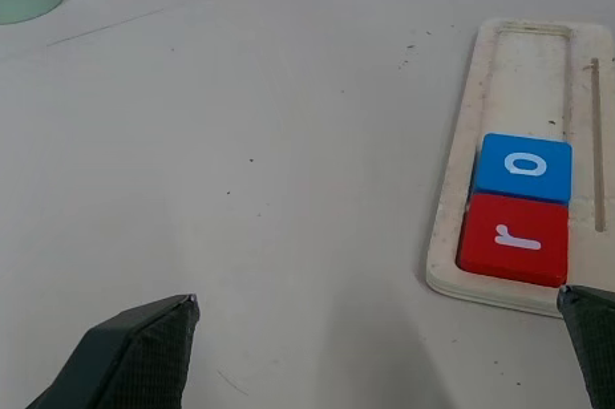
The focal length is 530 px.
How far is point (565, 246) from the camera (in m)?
0.163
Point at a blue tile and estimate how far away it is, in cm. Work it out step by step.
Location: (517, 166)
Opposite edges: (479, 161), (569, 173)
Span in pixels = sqrt((569 - 479)**2 + (173 - 161)**2) = 91 px
Actual span ~ 3.1 cm
Distance from the camera = focal length * actual span / span in pixels = 530 * 3.1 / 91 = 18.1 cm
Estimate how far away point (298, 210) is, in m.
0.198
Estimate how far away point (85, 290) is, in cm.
17.9
